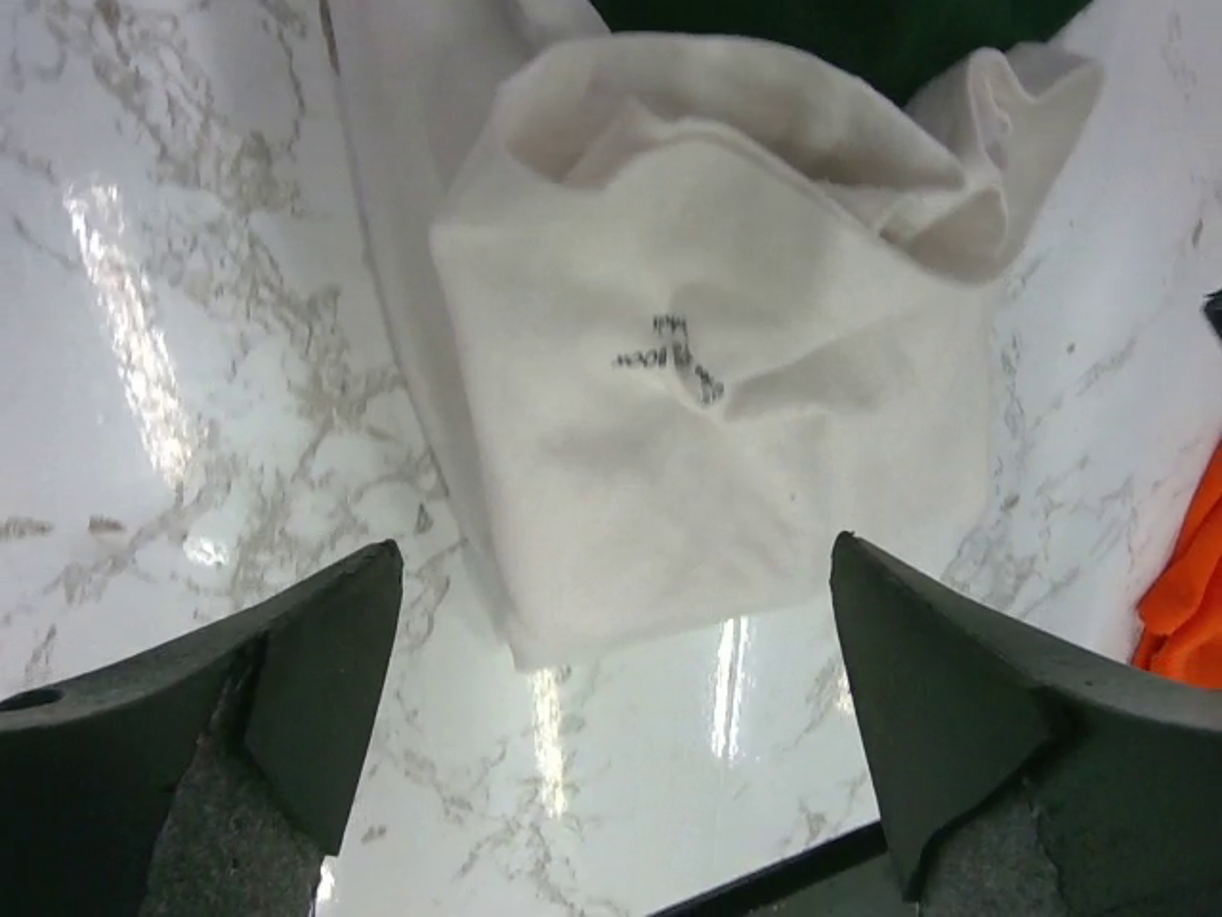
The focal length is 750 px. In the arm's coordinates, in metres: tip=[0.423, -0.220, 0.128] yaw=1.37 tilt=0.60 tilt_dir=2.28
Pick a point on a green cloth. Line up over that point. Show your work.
Green cloth: pixel (898, 42)
Going straight down, the gripper lands at: (515, 430)
Error right in the picture ≈ 0.122 m
Error up in the picture ≈ 0.100 m
Picture right, in the arm's axes = (cos(yaw), sin(yaw)) = (cos(1.37), sin(1.37)) = (0.199, 0.980)
Picture up, in the arm's axes = (-sin(yaw), cos(yaw)) = (-0.980, 0.199)
Move = error right × picture right + error up × picture up = 0.122 × (0.199, 0.980) + 0.100 × (-0.980, 0.199) = (-0.074, 0.139) m
Goal = tip + move = (0.423, -0.220) + (-0.074, 0.139) = (0.349, -0.081) m
Length of the move = √((-0.074)² + 0.139²) = 0.157 m
Lined up before moving (within 0.02 m)? 0.157 ≥ 0.02, so no
